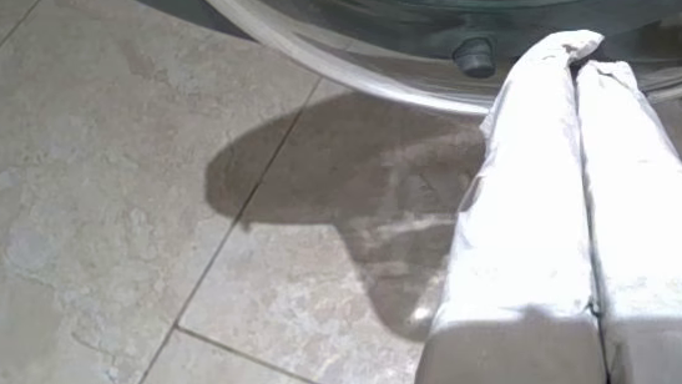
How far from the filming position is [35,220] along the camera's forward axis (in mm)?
881

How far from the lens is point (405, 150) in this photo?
33.70 inches

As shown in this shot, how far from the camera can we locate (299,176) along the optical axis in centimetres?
86.0

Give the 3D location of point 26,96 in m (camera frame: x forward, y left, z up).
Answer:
(0.948, 0.329, 0.105)

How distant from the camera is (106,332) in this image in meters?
0.817

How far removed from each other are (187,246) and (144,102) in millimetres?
180

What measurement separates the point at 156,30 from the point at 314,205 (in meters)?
0.293

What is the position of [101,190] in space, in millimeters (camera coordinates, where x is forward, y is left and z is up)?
(884, 234, 5)

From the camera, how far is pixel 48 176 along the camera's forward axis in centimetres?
90.1

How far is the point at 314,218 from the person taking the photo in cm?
83.7

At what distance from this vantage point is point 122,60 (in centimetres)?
95.4

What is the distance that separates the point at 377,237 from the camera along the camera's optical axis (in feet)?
2.682

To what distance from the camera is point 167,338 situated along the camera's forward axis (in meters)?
0.805

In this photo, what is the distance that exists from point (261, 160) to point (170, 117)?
4.48 inches

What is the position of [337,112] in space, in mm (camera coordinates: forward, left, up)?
(888, 2, 86)
